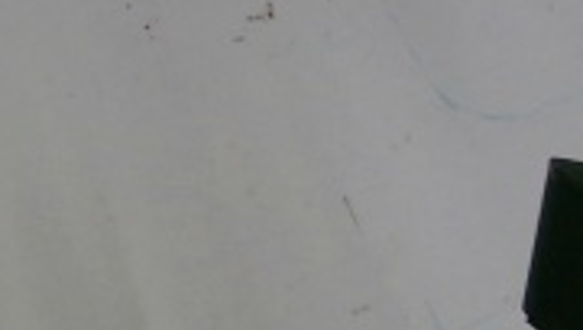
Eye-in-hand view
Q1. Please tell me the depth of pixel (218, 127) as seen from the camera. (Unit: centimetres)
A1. 29.9 centimeters

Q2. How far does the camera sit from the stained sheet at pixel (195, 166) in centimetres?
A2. 29.0 centimeters

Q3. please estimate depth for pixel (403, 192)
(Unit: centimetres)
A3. 31.3 centimeters

